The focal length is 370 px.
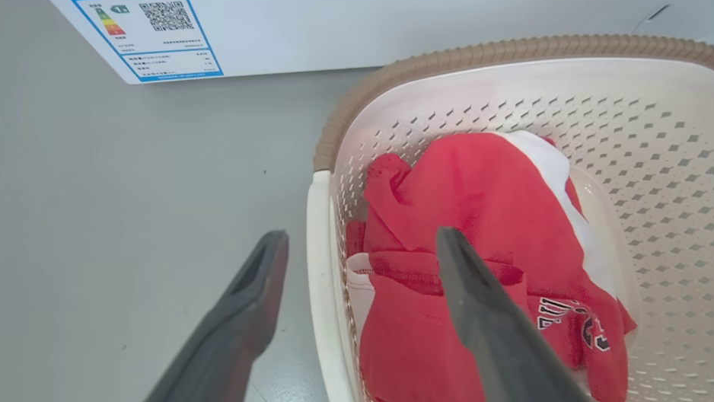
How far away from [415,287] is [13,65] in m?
0.41

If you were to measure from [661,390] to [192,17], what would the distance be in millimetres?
414

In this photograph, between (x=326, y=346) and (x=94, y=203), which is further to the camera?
(x=94, y=203)

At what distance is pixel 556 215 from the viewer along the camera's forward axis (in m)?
0.25

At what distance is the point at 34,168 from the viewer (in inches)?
12.27

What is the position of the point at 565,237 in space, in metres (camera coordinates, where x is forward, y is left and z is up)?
(0.251, -0.144, -0.025)

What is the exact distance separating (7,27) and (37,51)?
0.04 meters

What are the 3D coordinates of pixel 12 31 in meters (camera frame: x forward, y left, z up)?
(0.335, 0.326, 0.160)

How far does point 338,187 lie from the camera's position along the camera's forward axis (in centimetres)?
18.6

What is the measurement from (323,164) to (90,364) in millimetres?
263

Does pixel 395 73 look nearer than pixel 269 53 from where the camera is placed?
Yes

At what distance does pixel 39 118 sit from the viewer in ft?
1.05

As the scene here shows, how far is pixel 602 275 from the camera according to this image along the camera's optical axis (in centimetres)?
28.0

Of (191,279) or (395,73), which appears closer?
(395,73)

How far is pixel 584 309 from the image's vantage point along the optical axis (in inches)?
9.73

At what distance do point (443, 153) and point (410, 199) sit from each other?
41 mm

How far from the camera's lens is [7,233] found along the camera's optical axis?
0.30 m

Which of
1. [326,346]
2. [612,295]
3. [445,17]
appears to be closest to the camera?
[326,346]

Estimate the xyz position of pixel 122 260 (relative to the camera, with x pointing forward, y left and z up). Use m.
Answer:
(0.301, 0.189, -0.047)

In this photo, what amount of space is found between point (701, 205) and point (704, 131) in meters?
0.06

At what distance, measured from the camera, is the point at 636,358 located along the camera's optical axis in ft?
0.96

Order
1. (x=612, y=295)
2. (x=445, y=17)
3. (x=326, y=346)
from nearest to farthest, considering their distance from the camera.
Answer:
(x=326, y=346), (x=445, y=17), (x=612, y=295)

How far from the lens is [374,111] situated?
19.3cm
